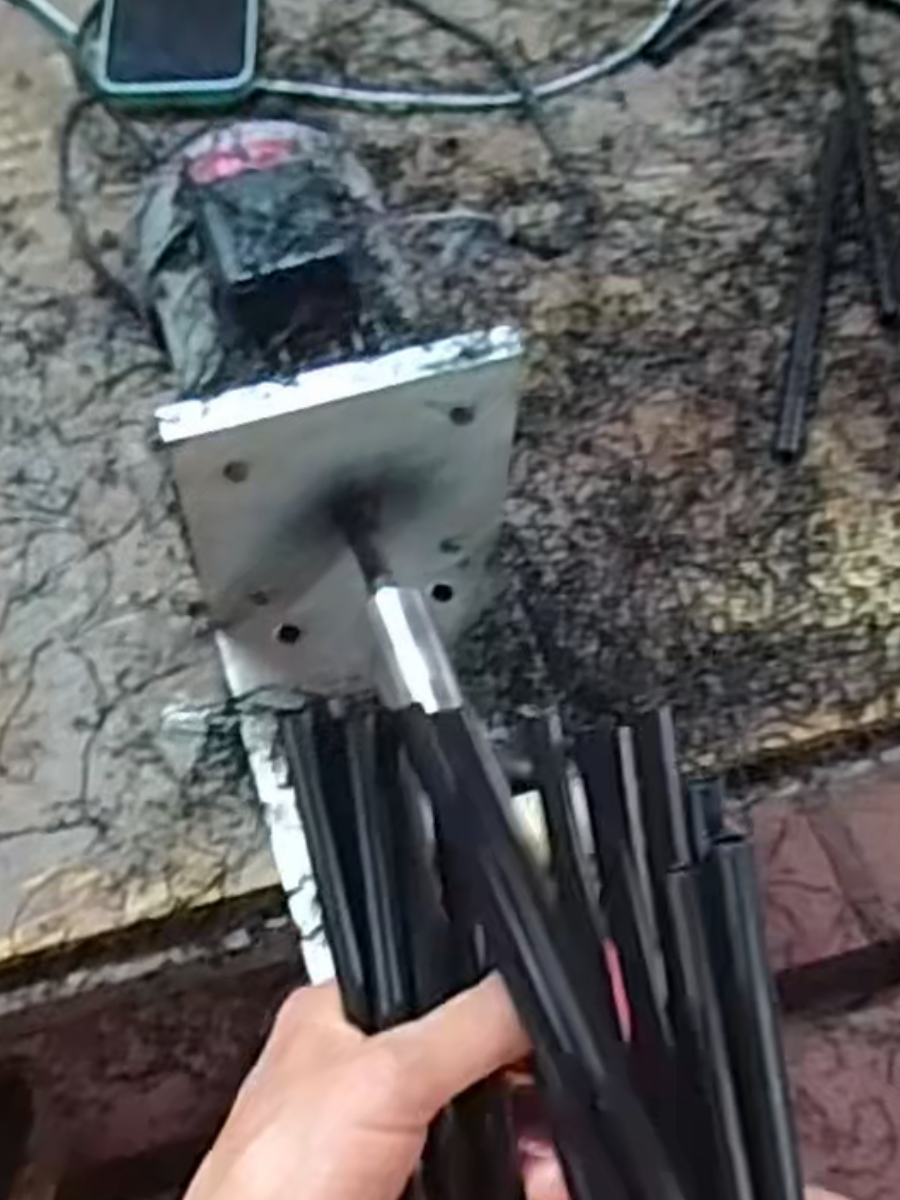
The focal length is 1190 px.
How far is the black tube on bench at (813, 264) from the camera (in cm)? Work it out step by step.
Edge pixels: (840, 109), (785, 460)
Actual size ≈ 15.8 cm
Apparent size = √((840 - 785)² + (460 - 109)²) = 355 px
Distance from the camera = focal length × actual size / apparent size = 1190 × 15.8 / 355 = 53.0 cm
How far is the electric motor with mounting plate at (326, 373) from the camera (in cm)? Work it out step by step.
Edge pixels: (283, 118), (360, 692)
Actual size ≈ 20.4 cm
Apparent size = √((360 - 283)² + (692 - 118)²) = 579 px
Distance from the camera = focal length × actual size / apparent size = 1190 × 20.4 / 579 = 41.9 cm
